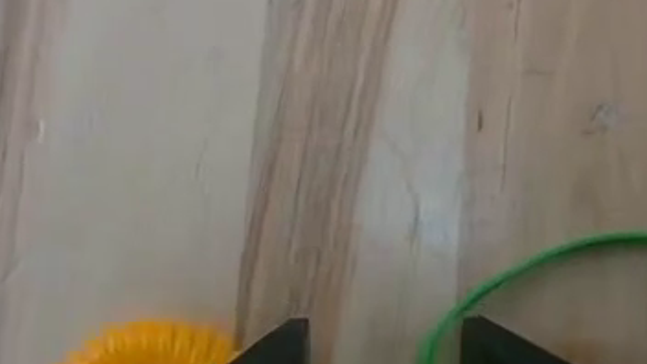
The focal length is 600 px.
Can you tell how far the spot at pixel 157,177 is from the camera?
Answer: around 0.125 m
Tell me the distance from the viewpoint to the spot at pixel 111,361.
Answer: around 0.113 m
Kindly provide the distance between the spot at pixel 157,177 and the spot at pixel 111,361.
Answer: around 0.038 m
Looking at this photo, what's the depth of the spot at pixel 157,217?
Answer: around 0.123 m
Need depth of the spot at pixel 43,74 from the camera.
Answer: around 0.129 m
